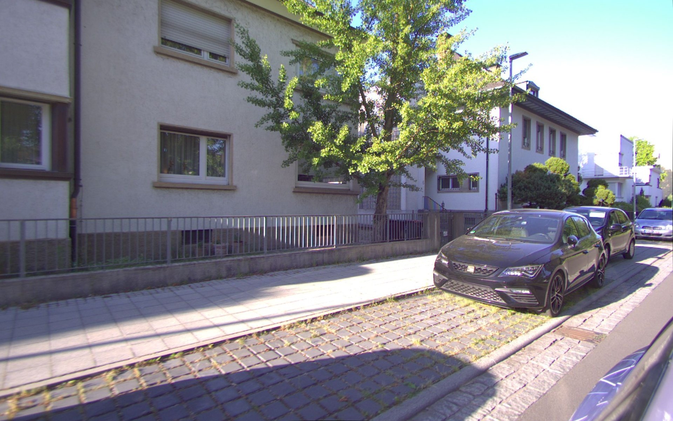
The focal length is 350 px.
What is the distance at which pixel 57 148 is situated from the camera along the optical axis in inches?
254

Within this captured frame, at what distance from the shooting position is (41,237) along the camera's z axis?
6349 millimetres

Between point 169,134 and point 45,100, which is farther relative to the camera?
point 169,134

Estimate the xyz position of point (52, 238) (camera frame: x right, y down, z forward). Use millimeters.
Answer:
(-5131, 558, 6395)

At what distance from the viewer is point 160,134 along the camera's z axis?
8718 mm

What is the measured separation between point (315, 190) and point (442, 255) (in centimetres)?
633

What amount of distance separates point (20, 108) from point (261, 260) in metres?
5.52

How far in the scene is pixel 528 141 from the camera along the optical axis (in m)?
22.9

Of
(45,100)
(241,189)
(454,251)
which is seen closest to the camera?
(454,251)

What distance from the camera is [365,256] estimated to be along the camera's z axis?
8703 mm

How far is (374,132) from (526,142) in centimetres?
1774

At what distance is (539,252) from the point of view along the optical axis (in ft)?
16.0

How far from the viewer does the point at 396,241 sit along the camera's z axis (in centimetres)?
950

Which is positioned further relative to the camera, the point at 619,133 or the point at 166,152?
the point at 619,133

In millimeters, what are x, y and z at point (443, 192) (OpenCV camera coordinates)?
(7331, -884, 22778)

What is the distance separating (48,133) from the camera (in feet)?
21.5

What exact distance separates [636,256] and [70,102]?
15.0 m

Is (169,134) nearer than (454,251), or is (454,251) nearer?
(454,251)

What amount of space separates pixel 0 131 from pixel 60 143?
4.09ft

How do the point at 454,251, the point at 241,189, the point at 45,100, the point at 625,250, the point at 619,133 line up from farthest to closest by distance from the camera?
the point at 619,133 > the point at 625,250 > the point at 241,189 > the point at 45,100 > the point at 454,251

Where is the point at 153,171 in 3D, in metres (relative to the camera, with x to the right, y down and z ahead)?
(-4.26, -0.81, 8.29)

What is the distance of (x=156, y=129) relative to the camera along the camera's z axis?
832 cm

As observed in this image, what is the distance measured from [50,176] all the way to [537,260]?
8.22 meters
